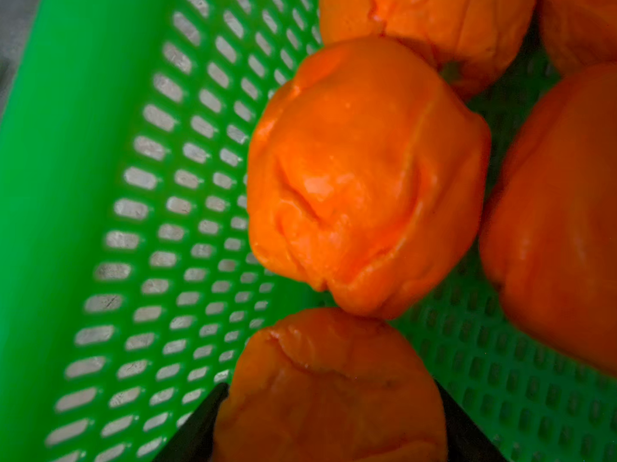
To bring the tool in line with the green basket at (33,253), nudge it left.
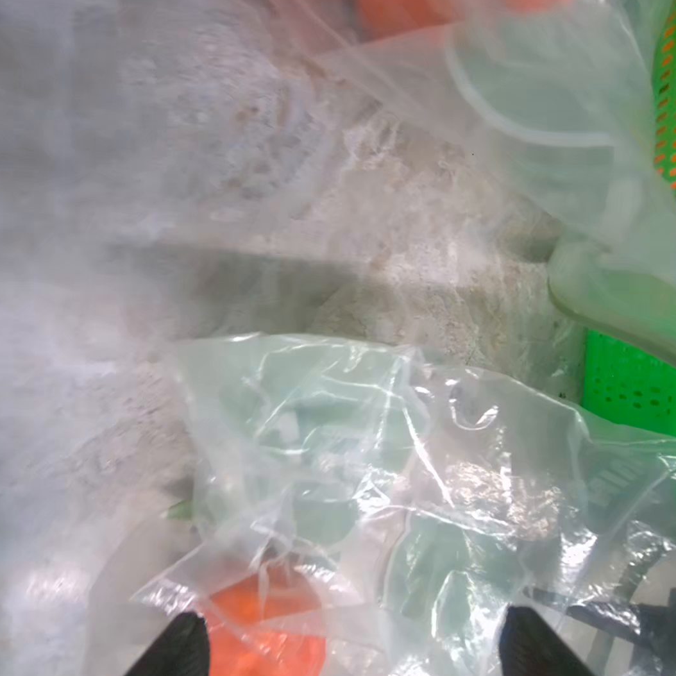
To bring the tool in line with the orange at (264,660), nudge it left.
